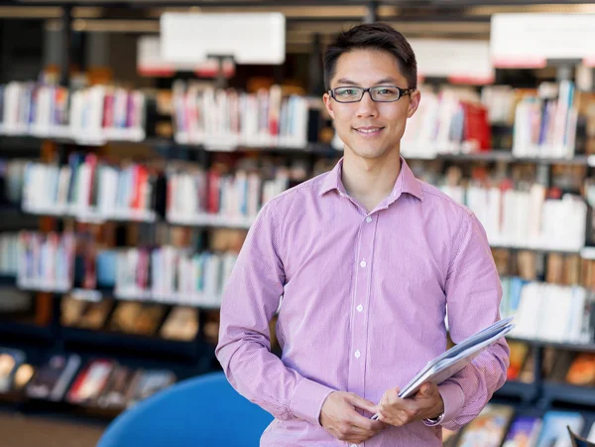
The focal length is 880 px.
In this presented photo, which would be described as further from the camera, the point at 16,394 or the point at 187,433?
the point at 16,394

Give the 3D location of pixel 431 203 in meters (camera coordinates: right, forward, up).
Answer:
(0.28, 1.86, 0.04)

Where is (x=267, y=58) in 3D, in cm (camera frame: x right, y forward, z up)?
(-17, 504, 94)

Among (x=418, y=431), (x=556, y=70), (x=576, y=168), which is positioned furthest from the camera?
(x=556, y=70)

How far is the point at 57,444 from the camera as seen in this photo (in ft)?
16.4

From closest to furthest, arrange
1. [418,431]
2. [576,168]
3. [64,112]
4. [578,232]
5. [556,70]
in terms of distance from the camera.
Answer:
[418,431] < [578,232] < [64,112] < [576,168] < [556,70]

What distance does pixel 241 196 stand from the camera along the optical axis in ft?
16.9

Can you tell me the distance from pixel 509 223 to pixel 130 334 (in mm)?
2539

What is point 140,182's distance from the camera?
5.31m

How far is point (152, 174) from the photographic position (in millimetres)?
5266

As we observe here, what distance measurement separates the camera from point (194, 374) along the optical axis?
17.6 feet

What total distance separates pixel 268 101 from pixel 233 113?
8.8 inches

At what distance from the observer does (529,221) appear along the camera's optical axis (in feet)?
15.4

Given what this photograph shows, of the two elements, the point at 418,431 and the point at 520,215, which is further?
the point at 520,215

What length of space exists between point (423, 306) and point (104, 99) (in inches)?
156

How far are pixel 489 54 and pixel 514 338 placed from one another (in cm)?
216

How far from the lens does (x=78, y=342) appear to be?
19.1 feet

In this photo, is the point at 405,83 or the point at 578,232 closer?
the point at 405,83

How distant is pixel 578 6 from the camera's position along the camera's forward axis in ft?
16.6

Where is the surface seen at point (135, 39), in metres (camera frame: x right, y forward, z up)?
(-1.95, 10.59, 2.21)

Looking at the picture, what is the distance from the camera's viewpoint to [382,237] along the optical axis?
1.83 meters

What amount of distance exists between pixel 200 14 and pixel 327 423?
3.92 m

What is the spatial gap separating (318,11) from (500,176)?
1.83m
